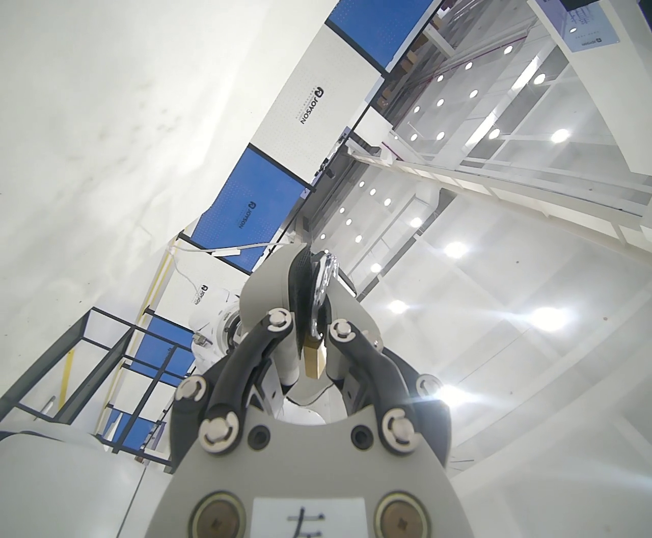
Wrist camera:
measured depth of the spot at pixel (145, 374) (m): 4.96
greater camera distance (the spot at pixel (522, 375), the spot at pixel (348, 239)): spot at pixel (348, 239)
viewer distance to the spot at pixel (398, 135) (m): 10.81
